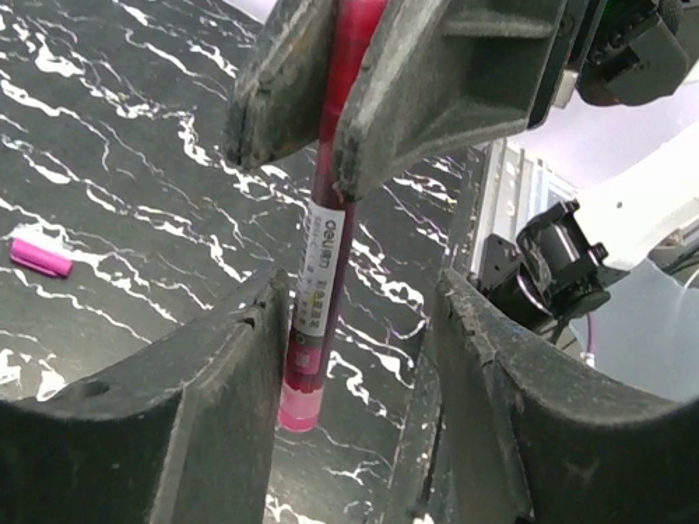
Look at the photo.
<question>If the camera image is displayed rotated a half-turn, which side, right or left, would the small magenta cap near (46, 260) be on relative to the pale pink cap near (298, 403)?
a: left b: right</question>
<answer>b: right</answer>
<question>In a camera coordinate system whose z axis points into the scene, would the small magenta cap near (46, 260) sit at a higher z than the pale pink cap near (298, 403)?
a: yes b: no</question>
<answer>a: yes</answer>
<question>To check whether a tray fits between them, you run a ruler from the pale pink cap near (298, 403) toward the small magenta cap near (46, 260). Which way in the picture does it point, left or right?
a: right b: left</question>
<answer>b: left</answer>
